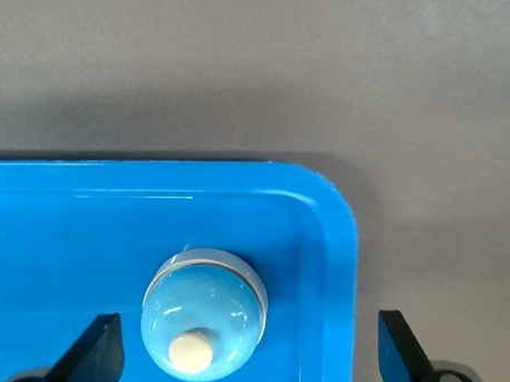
How much is the width of the bell in centimeters? Digits only. -> 6.1
What's the distance from my viewpoint to the bell in centimeters? Digits only. -> 19.8
